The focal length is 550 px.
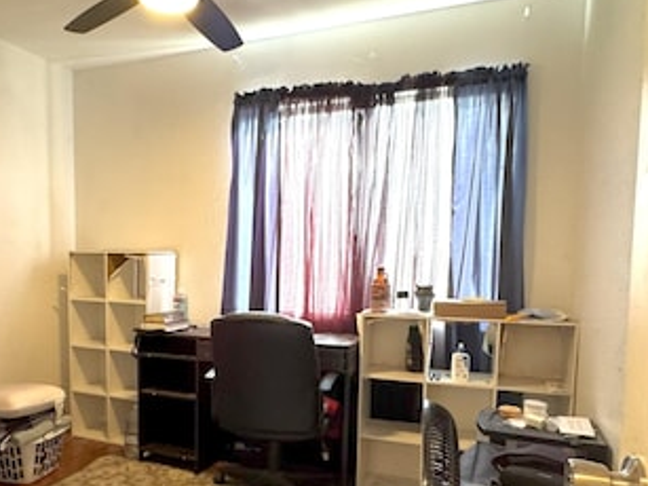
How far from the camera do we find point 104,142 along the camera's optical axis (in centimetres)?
392

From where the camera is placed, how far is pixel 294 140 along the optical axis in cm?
344

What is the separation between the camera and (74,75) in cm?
401

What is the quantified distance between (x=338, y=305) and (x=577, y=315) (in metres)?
1.22

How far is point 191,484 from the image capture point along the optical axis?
2.92 meters

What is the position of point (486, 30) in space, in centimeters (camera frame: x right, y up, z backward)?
(83, 111, -327)

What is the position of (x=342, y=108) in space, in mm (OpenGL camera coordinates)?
(76, 762, -3389)

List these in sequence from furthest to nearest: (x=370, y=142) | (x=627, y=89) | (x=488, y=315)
(x=370, y=142) > (x=488, y=315) > (x=627, y=89)

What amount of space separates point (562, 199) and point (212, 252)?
207 cm

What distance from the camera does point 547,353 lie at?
117 inches

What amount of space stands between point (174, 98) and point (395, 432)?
258cm

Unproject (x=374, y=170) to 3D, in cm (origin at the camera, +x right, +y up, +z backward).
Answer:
(26, 39, -330)

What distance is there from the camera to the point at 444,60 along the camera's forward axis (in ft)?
10.9

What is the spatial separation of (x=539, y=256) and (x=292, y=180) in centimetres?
143

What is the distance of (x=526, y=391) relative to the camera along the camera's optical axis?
276cm

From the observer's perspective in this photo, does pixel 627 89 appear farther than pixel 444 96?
No

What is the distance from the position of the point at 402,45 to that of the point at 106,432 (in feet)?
10.3

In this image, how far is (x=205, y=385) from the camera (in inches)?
125

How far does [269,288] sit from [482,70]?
1.67 meters

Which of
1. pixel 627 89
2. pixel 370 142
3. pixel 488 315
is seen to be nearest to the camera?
pixel 627 89

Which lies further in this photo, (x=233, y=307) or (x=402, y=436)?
(x=233, y=307)

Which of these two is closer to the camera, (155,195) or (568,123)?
(568,123)

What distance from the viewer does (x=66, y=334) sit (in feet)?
12.7
